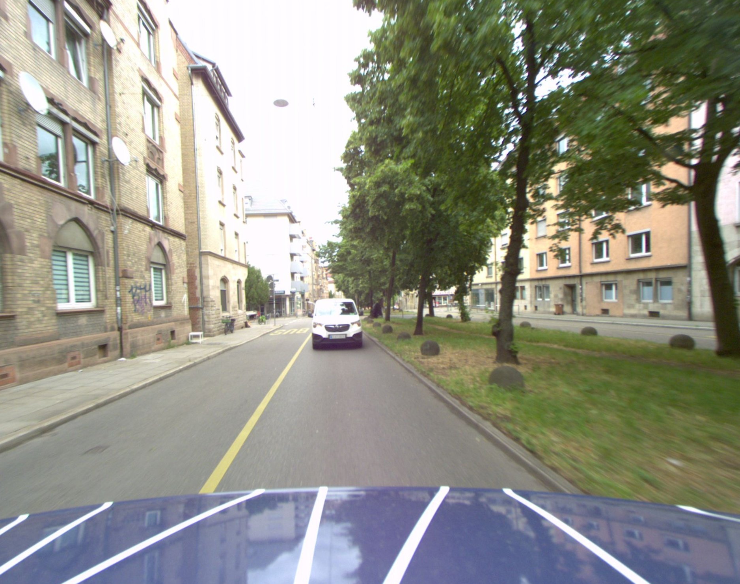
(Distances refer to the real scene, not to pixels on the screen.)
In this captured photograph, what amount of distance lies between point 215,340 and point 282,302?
127 feet

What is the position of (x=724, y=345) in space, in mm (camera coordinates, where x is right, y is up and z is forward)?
(7280, -1163, 8564)

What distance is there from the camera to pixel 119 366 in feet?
32.3

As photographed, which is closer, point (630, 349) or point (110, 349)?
point (110, 349)

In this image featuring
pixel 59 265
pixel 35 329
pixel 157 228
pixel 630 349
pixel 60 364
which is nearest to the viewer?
pixel 35 329

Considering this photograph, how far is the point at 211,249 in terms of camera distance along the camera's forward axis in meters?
19.1

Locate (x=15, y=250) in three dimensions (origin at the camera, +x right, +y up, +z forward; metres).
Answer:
(-7.74, 0.92, 6.87)

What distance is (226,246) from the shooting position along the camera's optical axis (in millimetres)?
22247

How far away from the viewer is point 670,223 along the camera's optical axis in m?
21.9

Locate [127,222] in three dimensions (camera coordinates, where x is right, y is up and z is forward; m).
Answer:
(-8.04, 2.30, 10.94)

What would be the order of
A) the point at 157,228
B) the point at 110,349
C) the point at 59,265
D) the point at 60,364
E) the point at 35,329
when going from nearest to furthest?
the point at 35,329 < the point at 60,364 < the point at 59,265 < the point at 110,349 < the point at 157,228

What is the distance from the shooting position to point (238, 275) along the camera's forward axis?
24.6 meters

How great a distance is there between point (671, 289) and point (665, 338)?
29.0 ft

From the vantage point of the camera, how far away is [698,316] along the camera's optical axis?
2039cm

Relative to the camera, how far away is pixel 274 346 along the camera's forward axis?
49.5 ft

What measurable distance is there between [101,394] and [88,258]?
5087 millimetres

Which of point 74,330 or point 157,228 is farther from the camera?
point 157,228

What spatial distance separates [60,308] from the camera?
8.39 meters

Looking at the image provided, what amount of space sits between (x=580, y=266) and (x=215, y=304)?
2610cm

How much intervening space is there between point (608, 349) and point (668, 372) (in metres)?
3.26

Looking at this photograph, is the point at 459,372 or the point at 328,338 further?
the point at 328,338

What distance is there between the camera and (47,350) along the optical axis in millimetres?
7472

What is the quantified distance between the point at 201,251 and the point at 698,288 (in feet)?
83.8
